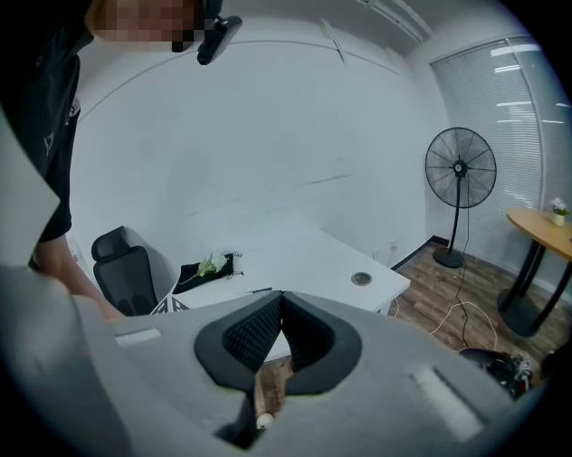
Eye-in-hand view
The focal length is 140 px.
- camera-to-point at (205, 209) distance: 0.671 metres.
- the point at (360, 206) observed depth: 0.916 metres.
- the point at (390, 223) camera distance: 1.049 metres.
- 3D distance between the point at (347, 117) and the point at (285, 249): 0.970 metres.
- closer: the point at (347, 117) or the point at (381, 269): The point at (381, 269).
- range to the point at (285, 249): 0.723 metres.
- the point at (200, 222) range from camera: 0.679 metres.
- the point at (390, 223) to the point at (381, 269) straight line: 0.893 metres.
